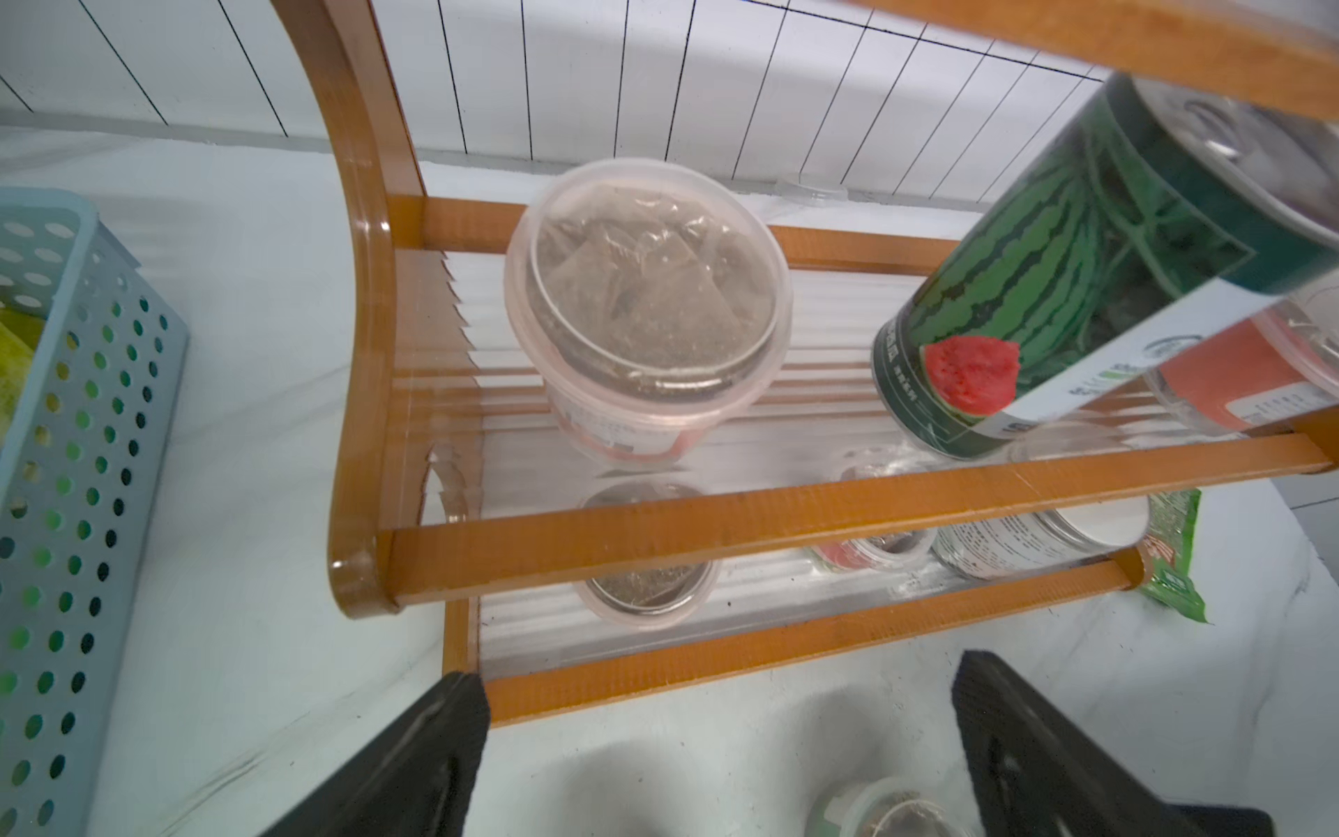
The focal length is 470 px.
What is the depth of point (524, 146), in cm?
40.6
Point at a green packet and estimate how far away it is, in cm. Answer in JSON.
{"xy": [1169, 542], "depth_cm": 41.8}
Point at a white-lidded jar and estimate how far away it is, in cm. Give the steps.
Position in the image: (648, 274)
Endpoints: (554, 182), (730, 415)
Size in pixels = sqrt((730 - 554)**2 + (415 - 182)**2) = 292 px
Actual size ~ 7.5 cm
Depth = focal length * actual size / size in pixels = 470 * 7.5 / 292 = 12.1 cm
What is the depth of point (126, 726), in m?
0.215
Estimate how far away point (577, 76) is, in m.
0.367
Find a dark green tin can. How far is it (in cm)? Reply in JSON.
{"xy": [1169, 219], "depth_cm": 11.6}
